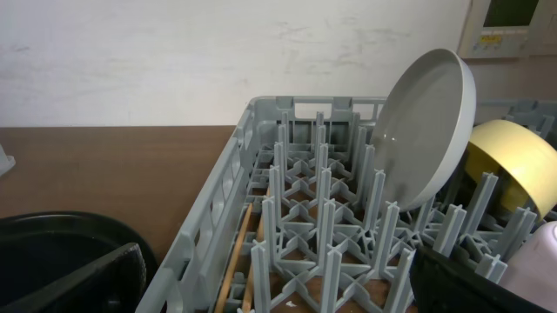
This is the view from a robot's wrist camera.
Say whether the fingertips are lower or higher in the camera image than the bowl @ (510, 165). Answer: The fingertips are lower in the camera image.
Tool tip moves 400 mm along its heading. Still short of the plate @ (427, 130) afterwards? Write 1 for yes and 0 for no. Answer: 0
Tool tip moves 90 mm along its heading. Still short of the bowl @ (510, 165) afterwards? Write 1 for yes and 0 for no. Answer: 1
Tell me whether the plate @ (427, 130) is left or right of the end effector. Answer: Going by the photo, right.
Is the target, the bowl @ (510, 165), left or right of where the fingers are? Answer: It's right for the bowl @ (510, 165).
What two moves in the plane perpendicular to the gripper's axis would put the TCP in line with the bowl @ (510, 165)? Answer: In the gripper frame, pointing the fingers straight at the bowl @ (510, 165) calls for a shift of 217 mm right and 45 mm down.
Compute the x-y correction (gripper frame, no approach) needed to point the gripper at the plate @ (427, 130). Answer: The gripper should go 167 mm right and 33 mm down.
